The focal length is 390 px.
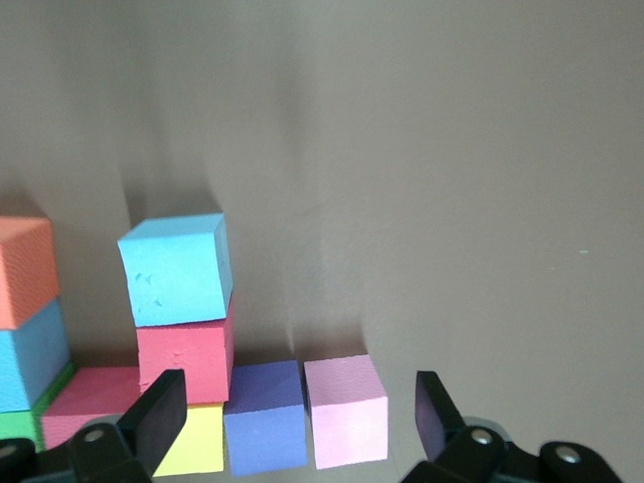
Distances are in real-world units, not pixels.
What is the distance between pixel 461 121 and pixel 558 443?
0.848 ft

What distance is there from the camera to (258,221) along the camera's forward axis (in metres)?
0.307

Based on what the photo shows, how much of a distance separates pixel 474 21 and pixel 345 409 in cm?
30.8

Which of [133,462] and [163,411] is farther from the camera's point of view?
[163,411]

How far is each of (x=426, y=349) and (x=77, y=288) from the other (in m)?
0.301

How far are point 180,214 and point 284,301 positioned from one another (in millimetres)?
109

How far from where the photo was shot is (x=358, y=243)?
324 mm

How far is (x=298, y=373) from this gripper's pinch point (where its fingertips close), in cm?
19.5

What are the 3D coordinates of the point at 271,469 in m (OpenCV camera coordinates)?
(-0.043, 0.178, 0.308)

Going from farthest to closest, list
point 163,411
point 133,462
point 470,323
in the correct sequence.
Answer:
1. point 470,323
2. point 163,411
3. point 133,462

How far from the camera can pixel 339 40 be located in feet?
0.911

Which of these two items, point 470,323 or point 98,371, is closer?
point 98,371

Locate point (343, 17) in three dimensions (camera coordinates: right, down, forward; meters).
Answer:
(0.013, -0.161, 0.274)

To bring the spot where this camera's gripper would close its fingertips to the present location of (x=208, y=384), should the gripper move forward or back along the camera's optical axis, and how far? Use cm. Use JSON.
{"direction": "forward", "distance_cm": 11.2}

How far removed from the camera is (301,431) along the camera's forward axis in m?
0.301

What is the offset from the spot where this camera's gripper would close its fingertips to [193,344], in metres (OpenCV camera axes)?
(-0.079, 0.005, 0.101)

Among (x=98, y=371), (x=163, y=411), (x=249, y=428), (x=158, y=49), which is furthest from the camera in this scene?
(x=98, y=371)

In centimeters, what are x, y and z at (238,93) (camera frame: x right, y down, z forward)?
(-6.2, -10.9, 27.8)

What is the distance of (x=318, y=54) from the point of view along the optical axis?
0.278 m

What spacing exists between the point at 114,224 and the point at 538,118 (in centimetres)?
34.6

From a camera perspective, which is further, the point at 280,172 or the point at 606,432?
the point at 606,432

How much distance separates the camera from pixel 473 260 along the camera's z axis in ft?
1.130

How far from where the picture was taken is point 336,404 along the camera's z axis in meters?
0.299

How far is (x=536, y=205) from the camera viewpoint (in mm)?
338

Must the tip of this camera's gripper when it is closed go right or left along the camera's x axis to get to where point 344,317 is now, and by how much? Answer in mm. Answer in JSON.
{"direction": "right", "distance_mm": 27}

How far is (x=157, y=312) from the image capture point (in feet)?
0.837
